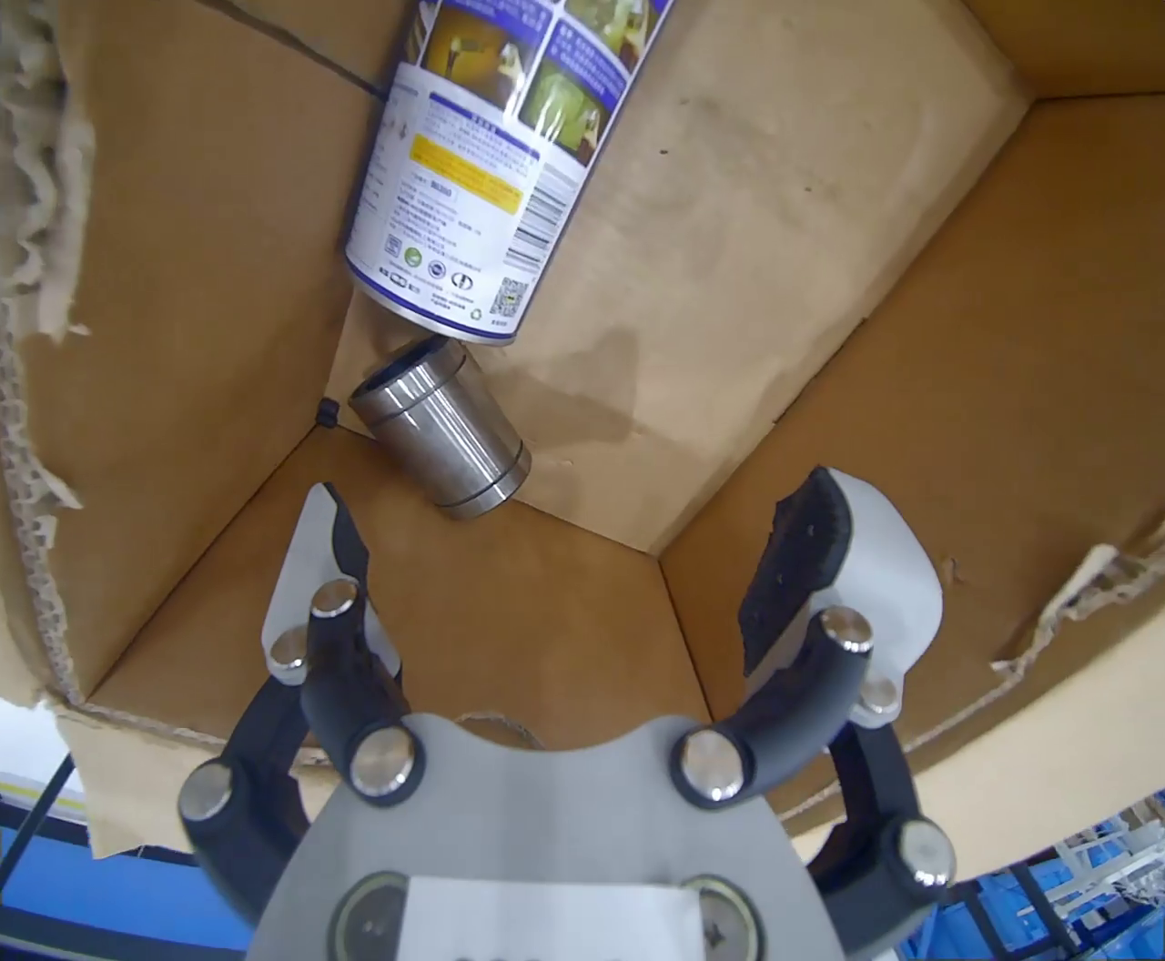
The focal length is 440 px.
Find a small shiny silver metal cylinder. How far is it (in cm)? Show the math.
Position in the image: (426, 405)
Edges: (401, 465), (490, 396)
Span in pixels = √((490 - 401)² + (465 - 396)²) = 113 px
Actual span ≈ 4.6 cm
Depth = focal length · actual span / span in pixels = 440 · 4.6 / 113 = 17.9 cm
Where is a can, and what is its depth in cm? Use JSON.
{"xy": [507, 98], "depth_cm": 10.3}
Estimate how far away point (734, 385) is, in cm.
22.1
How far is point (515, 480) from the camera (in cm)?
19.3
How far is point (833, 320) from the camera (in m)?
0.205
